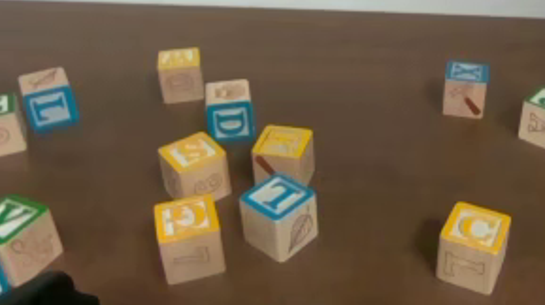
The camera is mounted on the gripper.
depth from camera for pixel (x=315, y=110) 465 millimeters
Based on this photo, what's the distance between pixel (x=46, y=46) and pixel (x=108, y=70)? 85 millimeters
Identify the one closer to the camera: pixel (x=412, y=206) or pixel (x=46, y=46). Pixel (x=412, y=206)
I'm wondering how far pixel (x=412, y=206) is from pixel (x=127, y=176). 182 millimeters
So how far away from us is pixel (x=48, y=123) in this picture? 465 millimeters
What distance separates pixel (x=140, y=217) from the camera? 382 millimeters
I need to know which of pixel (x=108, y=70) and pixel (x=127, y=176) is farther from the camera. Pixel (x=108, y=70)
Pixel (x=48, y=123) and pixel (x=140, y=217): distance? 131 millimeters
